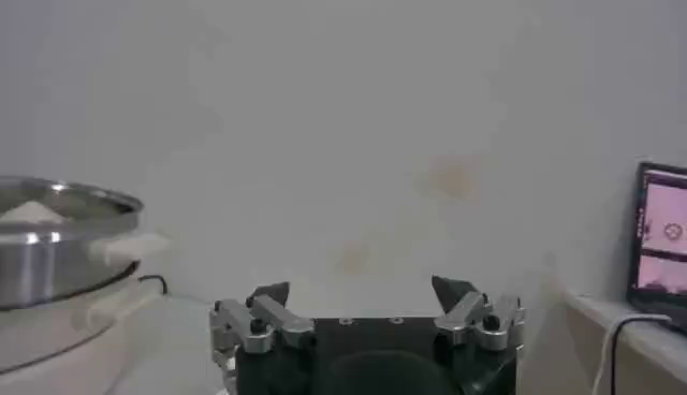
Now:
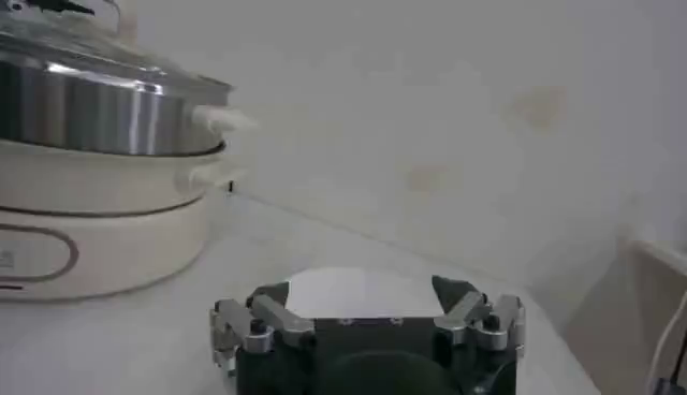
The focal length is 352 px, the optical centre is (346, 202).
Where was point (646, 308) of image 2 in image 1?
[584, 359]
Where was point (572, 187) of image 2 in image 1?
[494, 252]
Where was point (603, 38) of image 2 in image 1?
[492, 120]
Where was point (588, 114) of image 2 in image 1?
[494, 185]
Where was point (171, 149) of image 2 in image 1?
[72, 286]
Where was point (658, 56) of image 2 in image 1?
[539, 132]
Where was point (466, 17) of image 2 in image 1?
[374, 112]
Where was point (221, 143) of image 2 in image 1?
[133, 263]
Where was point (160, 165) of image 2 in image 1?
[55, 310]
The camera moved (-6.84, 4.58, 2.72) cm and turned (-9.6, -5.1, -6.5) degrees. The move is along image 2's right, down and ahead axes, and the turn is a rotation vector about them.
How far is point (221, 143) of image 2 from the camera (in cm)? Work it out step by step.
Match in image 1: (133, 263)
Lens distortion: small
Without the rotation = (133, 263) rotated by (9.6, 5.1, 6.5) degrees = (173, 181)
Disparity in x = 173 - 221 = -48 px
Pixels from centre = 173 - 346 = -173 px
Depth = (focal length * move right - pixels from centre * move ahead) / disparity = (352 * (-6.84) - (-173) * 2.72) / (-48) = (-2407.68 - (-470.56)) / (-48) = -1937.12 / (-48) = 40.4 cm
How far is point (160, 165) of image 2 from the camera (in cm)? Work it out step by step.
Match in image 1: (55, 310)
Lens distortion: small
Without the rotation = (55, 310) rotated by (9.6, 5.1, 6.5) degrees = (105, 215)
Disparity in x = 105 - 160 = -55 px
Pixels from centre = 105 - 346 = -241 px
Depth = (focal length * move right - pixels from centre * move ahead) / disparity = (352 * (-6.84) - (-241) * 2.72) / (-55) = (-2407.68 - (-655.52)) / (-55) = -1752.16 / (-55) = 31.9 cm
